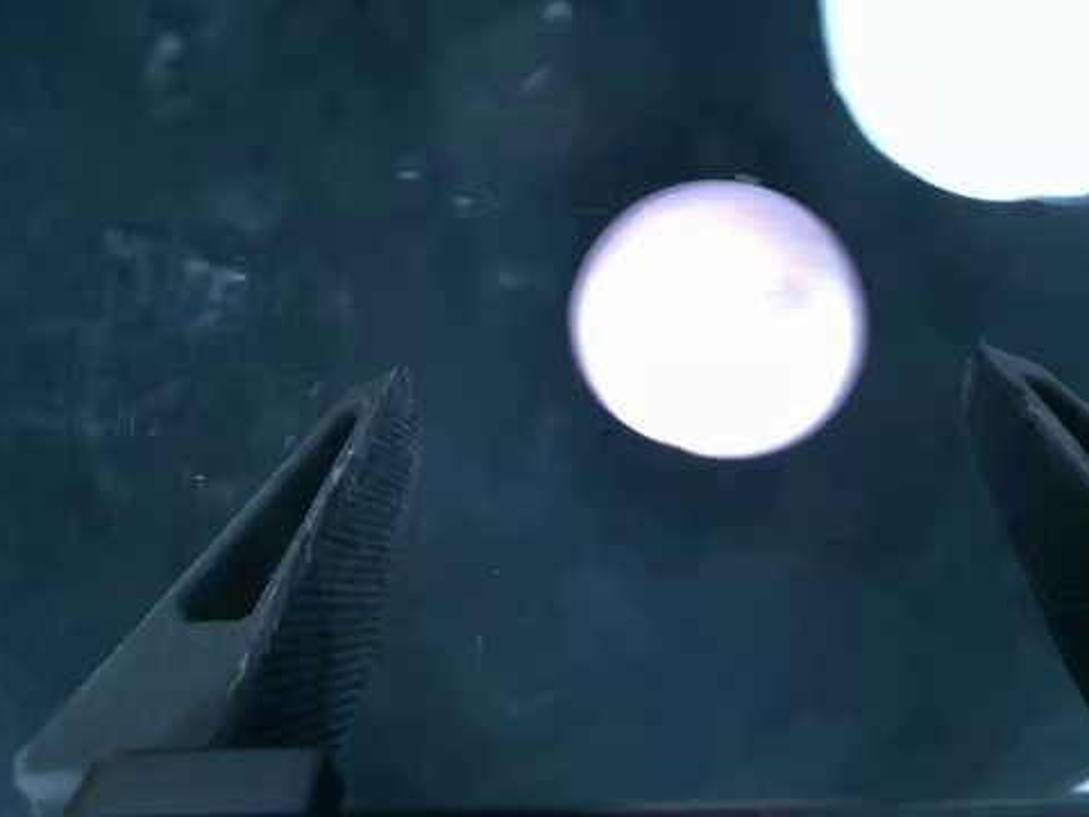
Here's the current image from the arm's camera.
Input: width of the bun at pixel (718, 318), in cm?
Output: I'd say 7.2 cm.
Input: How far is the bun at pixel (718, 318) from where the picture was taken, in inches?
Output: 6.6 in or so.
